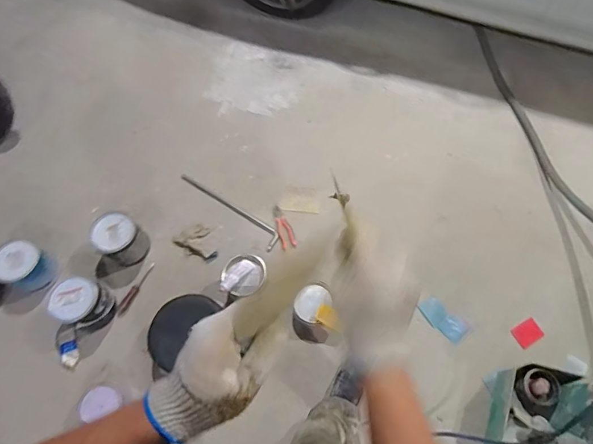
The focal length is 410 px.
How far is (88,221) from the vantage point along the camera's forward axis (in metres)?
1.61

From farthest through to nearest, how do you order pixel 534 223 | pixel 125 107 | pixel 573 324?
pixel 125 107, pixel 534 223, pixel 573 324

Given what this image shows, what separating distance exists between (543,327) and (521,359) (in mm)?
135

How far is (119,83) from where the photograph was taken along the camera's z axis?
70.35 inches

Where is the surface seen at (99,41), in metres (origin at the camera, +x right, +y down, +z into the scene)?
(-0.877, -0.811, 1.878)

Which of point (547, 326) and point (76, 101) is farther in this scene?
point (76, 101)

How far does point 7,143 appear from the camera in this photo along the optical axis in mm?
1693

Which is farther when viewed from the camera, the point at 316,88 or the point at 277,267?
the point at 316,88

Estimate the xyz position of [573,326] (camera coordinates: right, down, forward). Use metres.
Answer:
(0.946, 0.355, 1.369)

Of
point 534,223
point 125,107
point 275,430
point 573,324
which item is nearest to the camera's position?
point 275,430

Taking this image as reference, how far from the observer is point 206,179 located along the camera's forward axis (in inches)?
68.30

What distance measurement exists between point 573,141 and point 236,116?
63.38 inches

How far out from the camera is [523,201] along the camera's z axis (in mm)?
1563

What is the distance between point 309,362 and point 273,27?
1.54 metres

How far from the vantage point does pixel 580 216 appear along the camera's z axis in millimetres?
1528

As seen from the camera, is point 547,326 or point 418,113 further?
point 418,113

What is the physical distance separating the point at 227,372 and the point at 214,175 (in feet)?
4.75

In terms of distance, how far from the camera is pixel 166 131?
5.624 feet

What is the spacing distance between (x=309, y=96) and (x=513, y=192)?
92.4cm

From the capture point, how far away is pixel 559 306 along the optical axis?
1383 mm

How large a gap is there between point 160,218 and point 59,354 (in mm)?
586

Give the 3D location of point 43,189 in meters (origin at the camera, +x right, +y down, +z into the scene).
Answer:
(-0.969, -0.127, 1.639)

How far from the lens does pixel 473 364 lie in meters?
1.41
